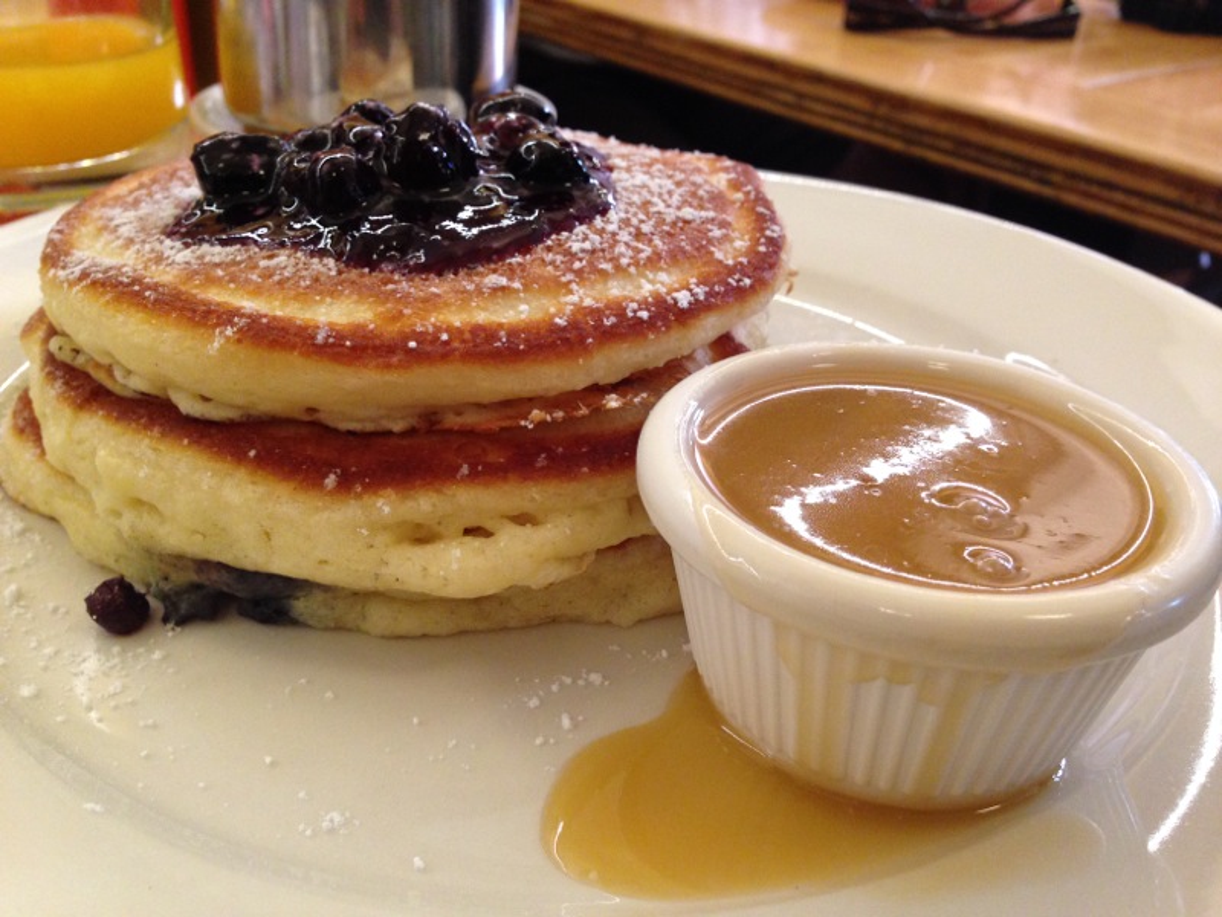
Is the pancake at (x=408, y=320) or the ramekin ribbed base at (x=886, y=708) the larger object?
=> The pancake
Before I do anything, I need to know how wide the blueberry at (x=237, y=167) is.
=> 0.013 metres
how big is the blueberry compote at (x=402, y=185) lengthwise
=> 0.067 metres
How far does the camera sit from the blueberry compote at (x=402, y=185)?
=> 0.251 metres
